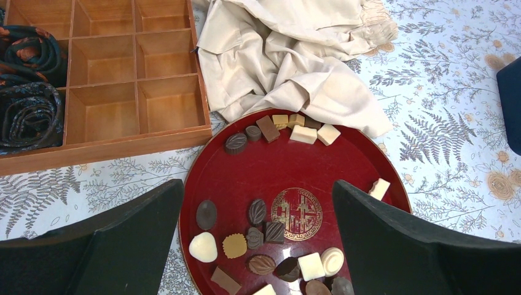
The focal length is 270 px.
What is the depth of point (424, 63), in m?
0.490
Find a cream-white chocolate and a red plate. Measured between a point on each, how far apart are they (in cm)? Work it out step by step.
Cream-white chocolate: at (303, 134), depth ≈ 38.1 cm
Red plate: at (288, 169), depth ≈ 37.4 cm
Difference in the image plane ≈ 5.4 cm
Depth difference = 38.1 − 37.4 = 0.7 cm
Total distance = √(difference in the image plane² + depth difference²) = √(5.4² + 0.7²) = 5.4 cm
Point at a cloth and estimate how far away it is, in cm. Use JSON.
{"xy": [31, 101], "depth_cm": 32.4}
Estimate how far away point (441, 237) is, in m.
0.069
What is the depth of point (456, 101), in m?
0.464
